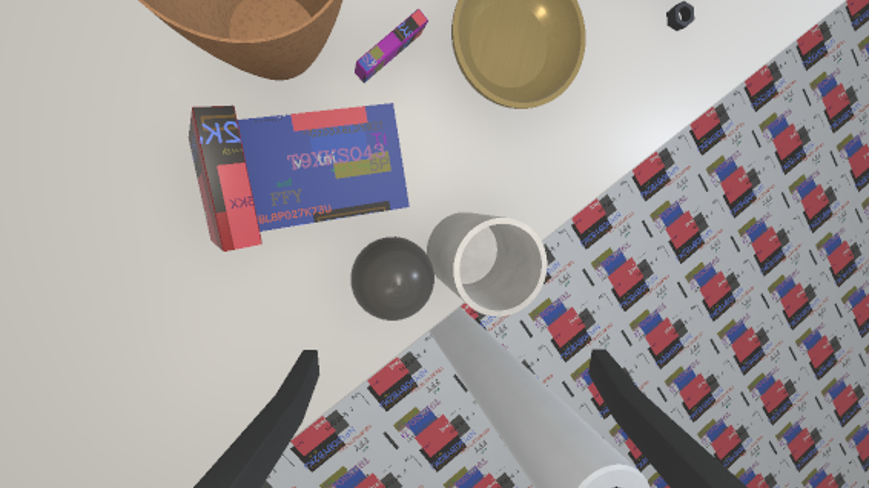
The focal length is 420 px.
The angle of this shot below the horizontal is 75°.
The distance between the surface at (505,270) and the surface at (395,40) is 18.5cm.
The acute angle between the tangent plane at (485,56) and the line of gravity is 90°.
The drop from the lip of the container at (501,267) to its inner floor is 7.6cm.
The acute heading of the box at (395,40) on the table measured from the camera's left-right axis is 42°.
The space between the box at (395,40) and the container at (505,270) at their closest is 12.0cm.
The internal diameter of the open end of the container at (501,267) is 5.6cm.
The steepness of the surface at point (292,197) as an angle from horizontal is 0°.
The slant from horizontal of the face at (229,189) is 18°.
